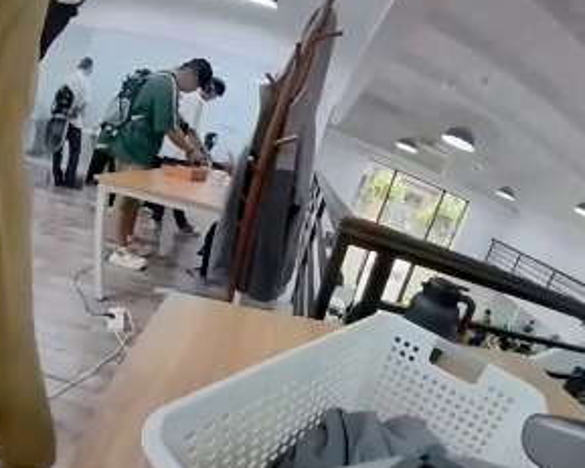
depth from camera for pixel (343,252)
about 0.89 m

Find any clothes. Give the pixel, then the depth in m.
(343,442), 0.25 m

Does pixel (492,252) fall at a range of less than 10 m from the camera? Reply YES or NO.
YES

